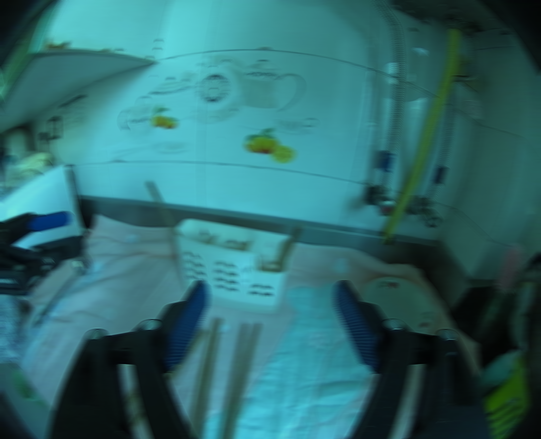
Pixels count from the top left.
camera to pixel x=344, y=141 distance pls about 36.9 centimetres
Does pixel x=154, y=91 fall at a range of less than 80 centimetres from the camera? yes
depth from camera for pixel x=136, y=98 about 34.0 centimetres
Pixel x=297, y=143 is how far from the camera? about 38.3 centimetres
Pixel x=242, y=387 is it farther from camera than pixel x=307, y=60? no
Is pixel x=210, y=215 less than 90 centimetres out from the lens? yes
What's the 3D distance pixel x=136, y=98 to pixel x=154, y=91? about 5.6 centimetres
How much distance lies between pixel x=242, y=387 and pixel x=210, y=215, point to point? about 35.6 centimetres
